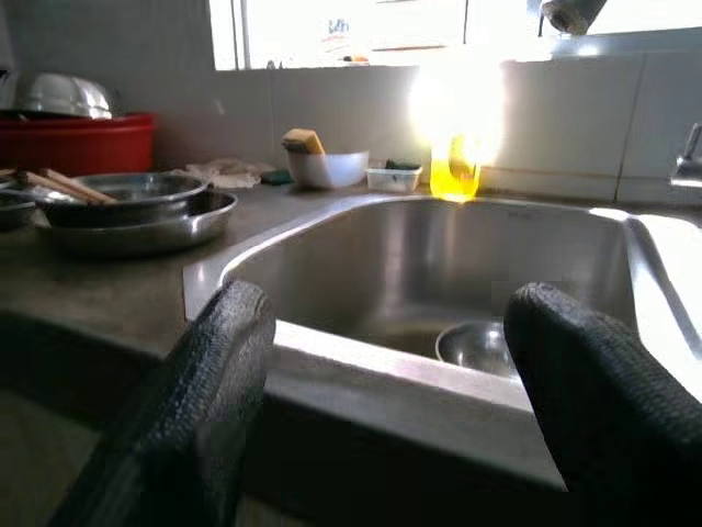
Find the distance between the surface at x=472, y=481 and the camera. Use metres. The depth is 0.169 m.
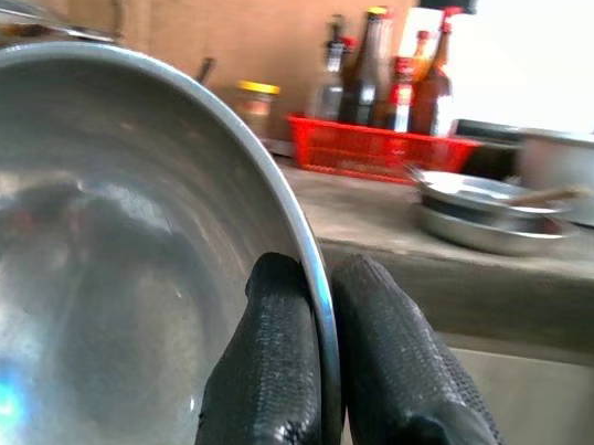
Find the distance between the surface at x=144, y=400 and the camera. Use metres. The depth is 0.119 m.
